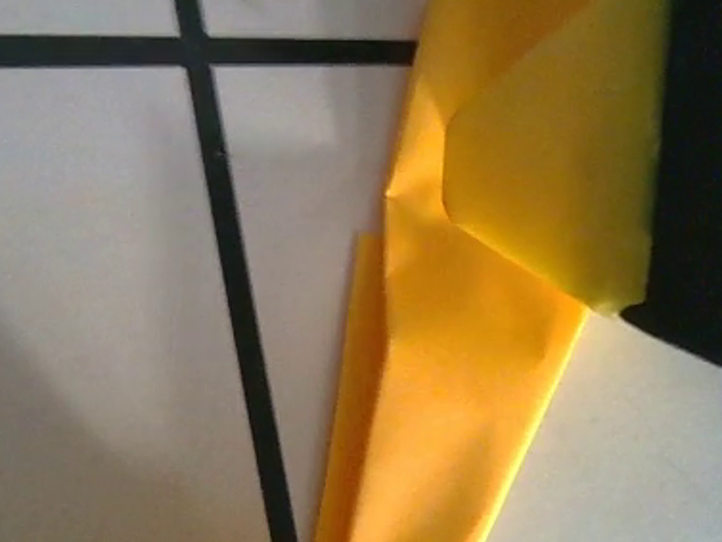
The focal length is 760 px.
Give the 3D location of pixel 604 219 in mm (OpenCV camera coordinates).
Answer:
(25, -5, 81)

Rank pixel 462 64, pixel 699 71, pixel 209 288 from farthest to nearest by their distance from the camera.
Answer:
pixel 462 64 → pixel 209 288 → pixel 699 71

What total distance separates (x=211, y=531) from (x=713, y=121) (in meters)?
0.071

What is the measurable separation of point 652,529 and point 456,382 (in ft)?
0.172

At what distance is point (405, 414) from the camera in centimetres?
10.8

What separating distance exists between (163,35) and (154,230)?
2.5cm

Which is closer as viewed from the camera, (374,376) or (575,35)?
(575,35)

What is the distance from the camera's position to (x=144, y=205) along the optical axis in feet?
0.307

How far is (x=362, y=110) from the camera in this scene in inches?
4.47

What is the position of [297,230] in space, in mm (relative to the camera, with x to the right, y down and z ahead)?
(-9, -5, 105)

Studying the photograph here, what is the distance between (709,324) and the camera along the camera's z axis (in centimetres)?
7.6

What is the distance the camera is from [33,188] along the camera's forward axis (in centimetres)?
8.7

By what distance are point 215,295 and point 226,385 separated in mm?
12

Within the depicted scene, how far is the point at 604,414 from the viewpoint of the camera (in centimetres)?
13.3

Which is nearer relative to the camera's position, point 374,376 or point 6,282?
point 6,282

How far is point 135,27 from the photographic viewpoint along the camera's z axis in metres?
0.096

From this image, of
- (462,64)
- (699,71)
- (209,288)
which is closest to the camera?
(699,71)

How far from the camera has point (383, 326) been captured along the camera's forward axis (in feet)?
0.359

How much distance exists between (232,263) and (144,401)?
0.84 inches

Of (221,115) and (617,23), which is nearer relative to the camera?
(617,23)

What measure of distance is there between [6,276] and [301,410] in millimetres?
41

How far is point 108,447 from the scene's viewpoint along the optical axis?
3.41 inches

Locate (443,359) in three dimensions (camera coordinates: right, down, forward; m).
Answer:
(0.012, 0.013, 0.113)
